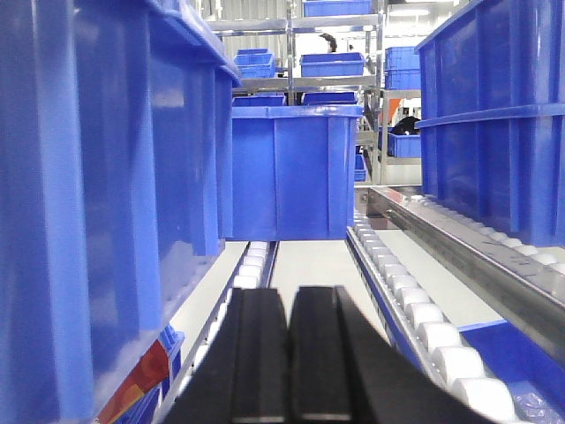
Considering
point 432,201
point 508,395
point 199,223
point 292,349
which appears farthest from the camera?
point 432,201

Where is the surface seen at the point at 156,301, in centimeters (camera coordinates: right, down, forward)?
(-6.9, 5.8, 23.7)

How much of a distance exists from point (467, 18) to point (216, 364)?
0.727 meters

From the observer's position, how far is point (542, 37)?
51.2cm

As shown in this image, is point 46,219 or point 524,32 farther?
point 524,32

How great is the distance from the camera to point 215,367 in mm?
82

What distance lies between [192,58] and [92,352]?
226mm

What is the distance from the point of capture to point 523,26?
532mm

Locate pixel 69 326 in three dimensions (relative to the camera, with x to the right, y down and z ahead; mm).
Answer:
(-80, 49, 165)

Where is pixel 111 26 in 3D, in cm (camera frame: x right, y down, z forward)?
(-7.7, -7.5, 19.8)

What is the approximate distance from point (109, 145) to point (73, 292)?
0.068 metres

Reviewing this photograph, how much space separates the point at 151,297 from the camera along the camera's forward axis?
0.765 ft

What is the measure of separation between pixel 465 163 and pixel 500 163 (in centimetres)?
11.6

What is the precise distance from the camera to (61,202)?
15.5 cm

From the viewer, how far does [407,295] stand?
0.377 m

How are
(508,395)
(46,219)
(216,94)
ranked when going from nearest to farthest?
(46,219)
(508,395)
(216,94)

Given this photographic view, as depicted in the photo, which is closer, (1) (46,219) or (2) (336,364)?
(2) (336,364)

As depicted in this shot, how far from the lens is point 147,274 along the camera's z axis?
228 millimetres

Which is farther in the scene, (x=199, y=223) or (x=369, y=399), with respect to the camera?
(x=199, y=223)

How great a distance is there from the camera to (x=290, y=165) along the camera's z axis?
1.816ft

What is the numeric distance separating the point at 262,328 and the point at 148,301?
157 mm

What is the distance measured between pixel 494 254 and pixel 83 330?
45.5 centimetres

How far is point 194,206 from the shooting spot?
0.349 m
